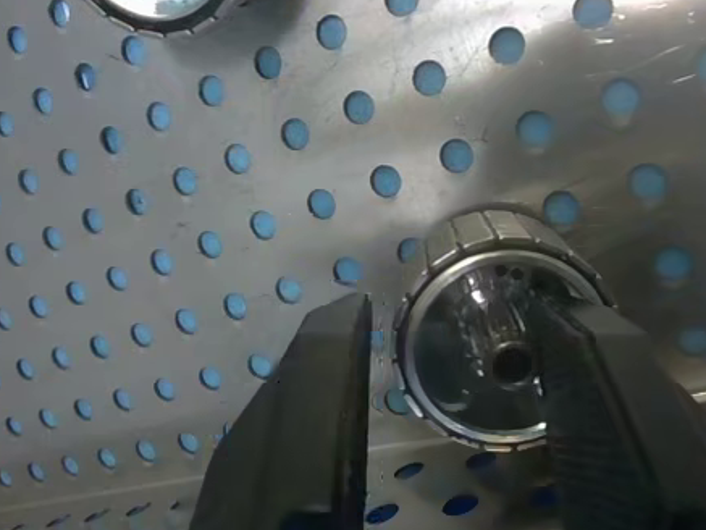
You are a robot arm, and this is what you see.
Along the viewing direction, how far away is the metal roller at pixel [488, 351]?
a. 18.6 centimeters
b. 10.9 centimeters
b.
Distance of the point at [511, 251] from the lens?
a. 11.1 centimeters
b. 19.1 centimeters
a.
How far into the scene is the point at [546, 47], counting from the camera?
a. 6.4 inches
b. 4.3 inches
b.
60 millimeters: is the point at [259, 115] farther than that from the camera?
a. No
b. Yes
b.
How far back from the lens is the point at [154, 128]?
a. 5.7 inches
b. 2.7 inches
a.
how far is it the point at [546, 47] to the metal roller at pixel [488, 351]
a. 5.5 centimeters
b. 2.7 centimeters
a.
